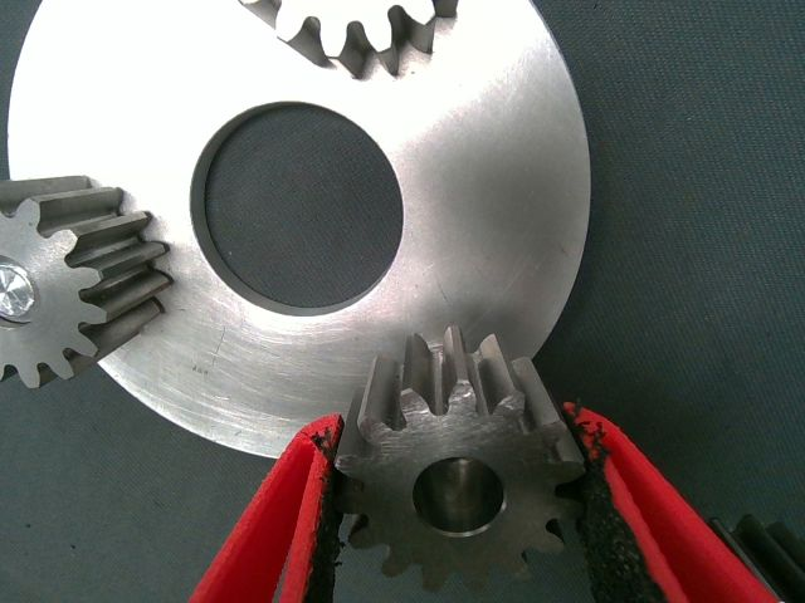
is the smaller gear at pixel (460, 490) over 7 centimeters wide -> no
How much distance separates the camera from the round steel plate at pixel (502, 187)? -> 11.1 centimeters
